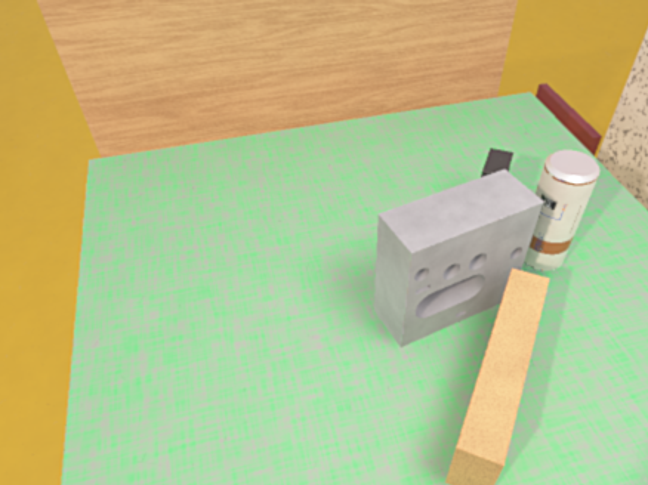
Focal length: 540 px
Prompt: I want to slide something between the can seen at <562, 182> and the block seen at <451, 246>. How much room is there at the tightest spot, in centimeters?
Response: 4

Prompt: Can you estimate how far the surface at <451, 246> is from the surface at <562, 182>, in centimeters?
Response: 15

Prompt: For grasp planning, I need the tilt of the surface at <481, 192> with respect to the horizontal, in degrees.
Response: 0

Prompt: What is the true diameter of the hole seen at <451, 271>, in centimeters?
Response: 2

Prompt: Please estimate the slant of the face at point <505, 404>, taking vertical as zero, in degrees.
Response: 90

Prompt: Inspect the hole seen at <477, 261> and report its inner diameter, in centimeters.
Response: 2

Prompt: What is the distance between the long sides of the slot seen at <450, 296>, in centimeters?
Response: 4

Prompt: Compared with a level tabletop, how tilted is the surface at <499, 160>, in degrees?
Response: 0

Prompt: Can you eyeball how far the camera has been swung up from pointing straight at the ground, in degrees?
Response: 47

